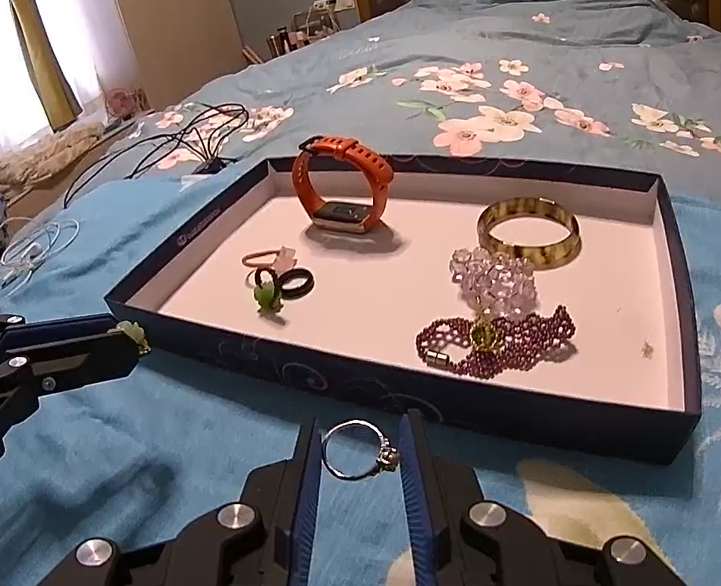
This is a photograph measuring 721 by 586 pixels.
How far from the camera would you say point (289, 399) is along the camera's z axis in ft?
0.671

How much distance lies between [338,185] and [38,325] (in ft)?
0.796

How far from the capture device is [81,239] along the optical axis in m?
0.407

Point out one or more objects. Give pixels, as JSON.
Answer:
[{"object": "small stone setting", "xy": [389, 457]}]

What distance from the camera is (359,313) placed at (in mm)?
241

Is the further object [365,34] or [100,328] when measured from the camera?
[365,34]

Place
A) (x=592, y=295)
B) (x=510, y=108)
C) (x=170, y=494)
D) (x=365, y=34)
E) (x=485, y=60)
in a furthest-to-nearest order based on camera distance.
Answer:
(x=365, y=34), (x=485, y=60), (x=510, y=108), (x=592, y=295), (x=170, y=494)

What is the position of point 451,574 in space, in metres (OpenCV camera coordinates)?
(0.015, 0.045, 0.064)

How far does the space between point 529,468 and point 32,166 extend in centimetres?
235.8

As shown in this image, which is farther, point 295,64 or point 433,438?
point 295,64

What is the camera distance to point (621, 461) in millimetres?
146

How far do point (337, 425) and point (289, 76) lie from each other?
3.882 feet

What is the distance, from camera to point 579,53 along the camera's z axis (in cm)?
95.3

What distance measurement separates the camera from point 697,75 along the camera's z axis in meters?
0.795

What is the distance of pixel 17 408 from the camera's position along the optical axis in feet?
0.380

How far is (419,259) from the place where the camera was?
268mm

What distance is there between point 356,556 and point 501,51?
102.4 cm

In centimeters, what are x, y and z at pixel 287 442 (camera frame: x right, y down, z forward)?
(-3.0, 6.2, 18.7)
